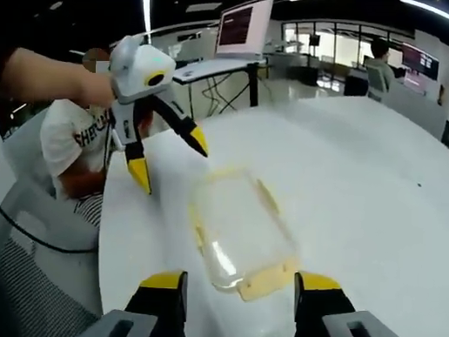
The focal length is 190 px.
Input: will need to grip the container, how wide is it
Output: About 11.3 centimetres.
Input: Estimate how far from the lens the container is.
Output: About 23.1 centimetres.
